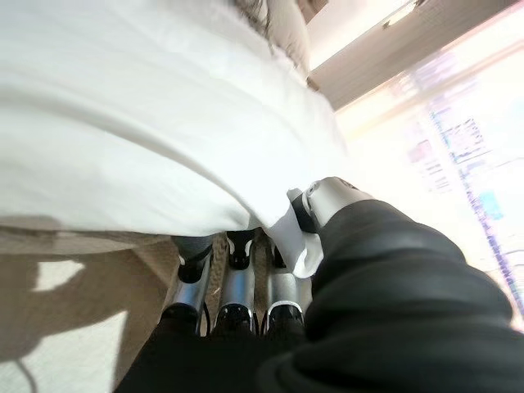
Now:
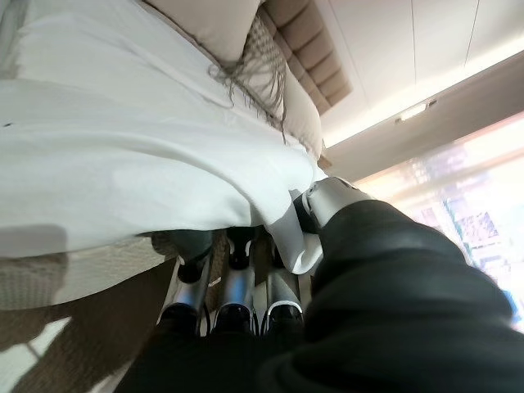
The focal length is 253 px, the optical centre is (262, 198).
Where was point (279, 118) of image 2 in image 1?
[263, 21]
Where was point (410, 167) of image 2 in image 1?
[399, 82]
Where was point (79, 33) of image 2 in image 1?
out of view
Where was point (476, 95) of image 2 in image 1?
out of view
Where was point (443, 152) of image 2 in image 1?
[432, 60]
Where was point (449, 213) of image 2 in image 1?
[437, 124]
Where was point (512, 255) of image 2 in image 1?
[496, 158]
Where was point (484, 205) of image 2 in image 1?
[471, 111]
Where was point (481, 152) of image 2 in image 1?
[471, 55]
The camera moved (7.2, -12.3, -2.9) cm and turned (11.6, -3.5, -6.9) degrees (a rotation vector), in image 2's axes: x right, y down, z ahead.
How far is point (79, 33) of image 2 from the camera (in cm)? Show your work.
In image 1: out of view, so can't triangulate
Depth by eye ≈ 54.0 cm
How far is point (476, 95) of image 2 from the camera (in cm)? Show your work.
In image 1: out of view, so can't triangulate
Depth by eye ≈ 214.6 cm
